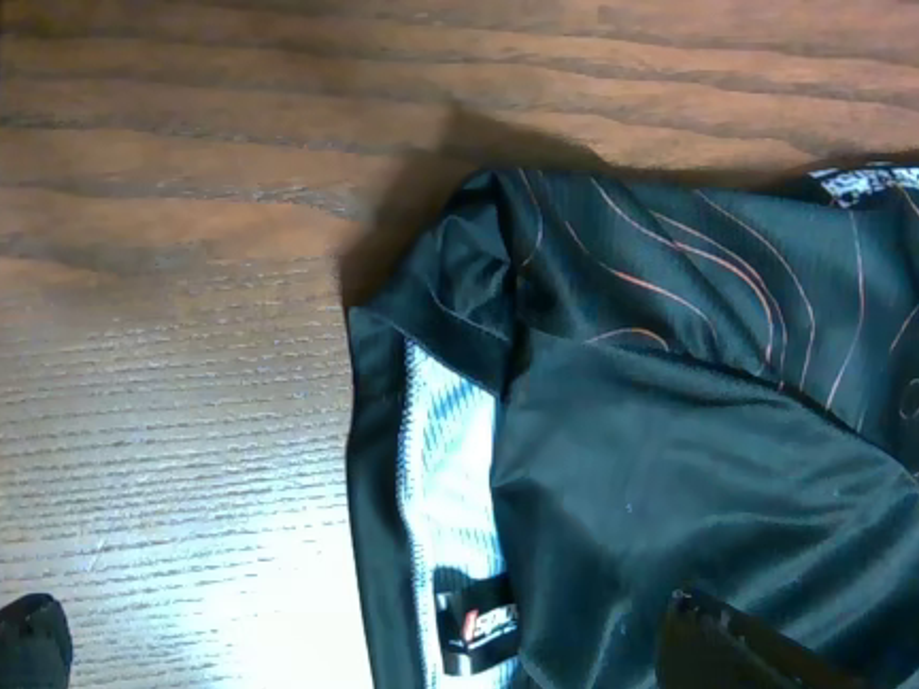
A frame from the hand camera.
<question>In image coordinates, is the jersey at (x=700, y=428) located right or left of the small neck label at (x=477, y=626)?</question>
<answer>Right</answer>
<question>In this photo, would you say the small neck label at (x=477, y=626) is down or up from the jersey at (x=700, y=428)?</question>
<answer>Down</answer>
